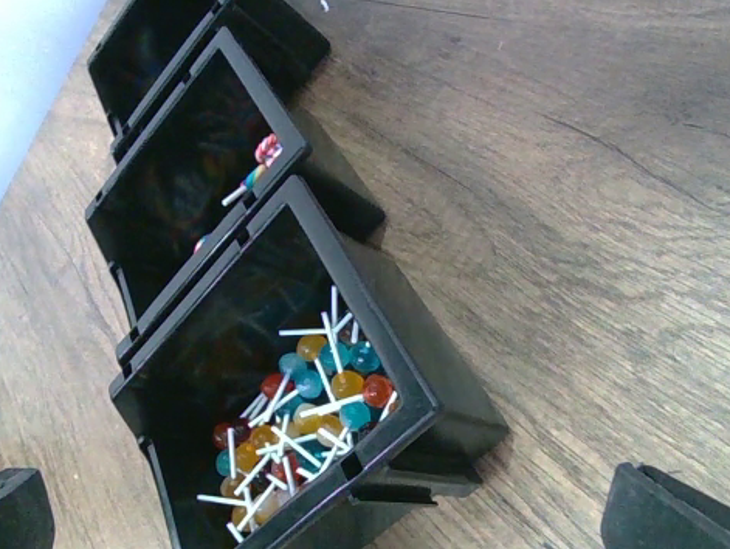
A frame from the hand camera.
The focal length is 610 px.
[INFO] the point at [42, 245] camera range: 57.4cm
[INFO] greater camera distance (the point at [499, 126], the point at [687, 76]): the point at [499, 126]
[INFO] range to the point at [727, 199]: 22.2cm
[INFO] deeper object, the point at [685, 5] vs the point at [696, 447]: the point at [685, 5]
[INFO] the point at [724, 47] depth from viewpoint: 23.9cm
